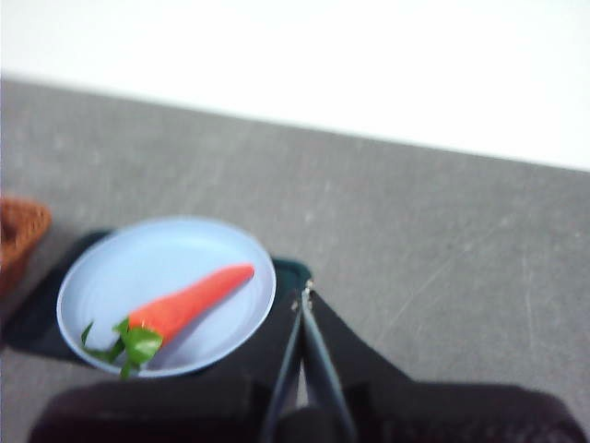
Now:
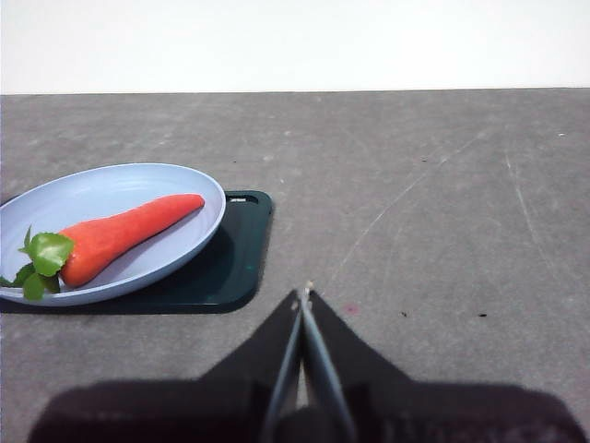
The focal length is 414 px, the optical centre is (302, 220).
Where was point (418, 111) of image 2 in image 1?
[451, 179]
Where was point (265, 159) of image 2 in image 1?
[307, 219]
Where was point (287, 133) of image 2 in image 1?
[327, 187]
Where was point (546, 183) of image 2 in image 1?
[553, 293]
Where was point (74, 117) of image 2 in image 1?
[132, 133]
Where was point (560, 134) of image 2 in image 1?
[577, 234]
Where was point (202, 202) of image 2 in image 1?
[252, 272]
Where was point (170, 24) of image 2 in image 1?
[231, 53]
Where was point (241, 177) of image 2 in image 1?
[284, 239]
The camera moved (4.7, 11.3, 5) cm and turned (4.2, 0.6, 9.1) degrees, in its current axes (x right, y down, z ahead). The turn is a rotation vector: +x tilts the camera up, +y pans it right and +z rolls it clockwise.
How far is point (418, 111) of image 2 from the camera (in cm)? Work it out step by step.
In image 1: (451, 179)
Lens distortion: small
Without the rotation = (451, 179) rotated by (-4.2, -0.6, -9.1) degrees = (439, 187)
Disparity in y = 187 - 111 = 76 px
Pixels from centre = 187 - 220 = -33 px
Depth = (focal length * move down - pixels from centre * move ahead) / disparity = (414 * 11.3 - (-33) * 5) / 76 = (4678.2 - (-165)) / 76 = 4843.2 / 76 = 63.7 cm
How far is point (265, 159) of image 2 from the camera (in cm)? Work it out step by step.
In image 1: (307, 219)
Lens distortion: small
Without the rotation = (307, 219) rotated by (-4.2, -0.6, -9.1) degrees = (305, 249)
Disparity in y = 249 - 159 = 90 px
Pixels from centre = 249 - 220 = 29 px
Depth = (focal length * move down - pixels from centre * move ahead) / disparity = (414 * 11.3 - 29 * 5) / 90 = (4678.2 - 145) / 90 = 4533.2 / 90 = 50.4 cm
